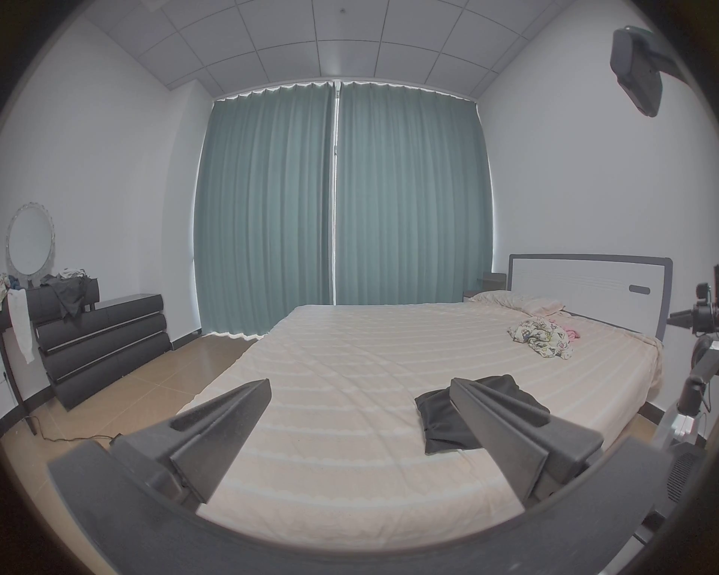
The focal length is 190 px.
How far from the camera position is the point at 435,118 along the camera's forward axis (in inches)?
67.15

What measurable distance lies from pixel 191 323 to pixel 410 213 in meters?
2.62

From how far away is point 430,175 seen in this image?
5.923 feet

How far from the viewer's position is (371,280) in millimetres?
1912

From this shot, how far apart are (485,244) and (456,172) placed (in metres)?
0.87

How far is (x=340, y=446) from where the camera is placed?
1.024 ft

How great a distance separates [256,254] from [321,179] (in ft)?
3.26

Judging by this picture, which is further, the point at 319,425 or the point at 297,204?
the point at 297,204

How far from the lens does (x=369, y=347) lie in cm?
78.4

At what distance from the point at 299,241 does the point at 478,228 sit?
193.9 cm

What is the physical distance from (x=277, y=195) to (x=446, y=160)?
6.014 ft

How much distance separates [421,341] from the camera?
0.83m

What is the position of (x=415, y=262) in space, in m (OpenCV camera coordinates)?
(0.569, -0.257, 1.917)

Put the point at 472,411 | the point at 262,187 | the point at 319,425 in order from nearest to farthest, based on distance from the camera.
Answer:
the point at 472,411
the point at 319,425
the point at 262,187

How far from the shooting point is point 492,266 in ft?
6.45

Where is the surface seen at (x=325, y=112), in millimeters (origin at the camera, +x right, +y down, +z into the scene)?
(-351, -1872, 1627)

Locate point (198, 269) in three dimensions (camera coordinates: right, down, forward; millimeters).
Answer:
(-1766, -198, 1768)

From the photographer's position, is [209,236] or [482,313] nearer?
[482,313]

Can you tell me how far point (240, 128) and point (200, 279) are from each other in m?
1.77

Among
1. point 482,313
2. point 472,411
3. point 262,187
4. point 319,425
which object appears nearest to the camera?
point 472,411

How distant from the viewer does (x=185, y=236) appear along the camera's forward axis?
5.250 ft

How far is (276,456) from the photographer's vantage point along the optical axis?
0.27m

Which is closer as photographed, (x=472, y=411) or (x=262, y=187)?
(x=472, y=411)
